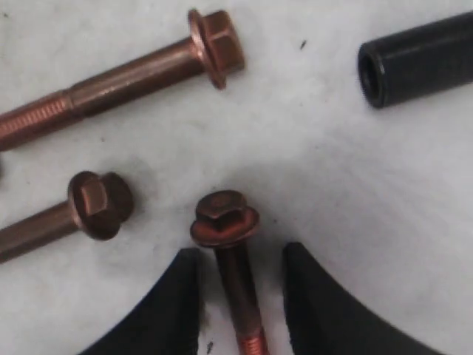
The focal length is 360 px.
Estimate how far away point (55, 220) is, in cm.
9.5
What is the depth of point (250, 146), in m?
0.102
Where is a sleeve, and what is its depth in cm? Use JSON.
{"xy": [421, 59], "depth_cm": 8.7}
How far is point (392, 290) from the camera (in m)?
0.112
